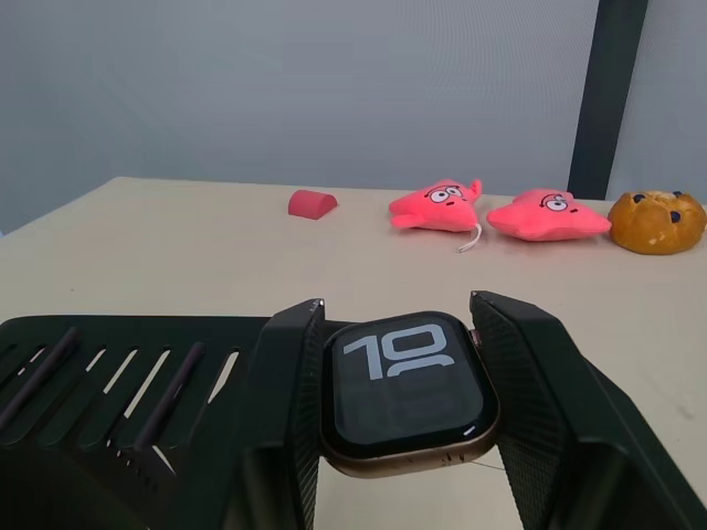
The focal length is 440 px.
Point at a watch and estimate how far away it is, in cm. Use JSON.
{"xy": [411, 402], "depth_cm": 7.9}
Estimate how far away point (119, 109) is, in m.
0.841
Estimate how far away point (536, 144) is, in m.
0.626
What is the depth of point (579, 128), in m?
0.592
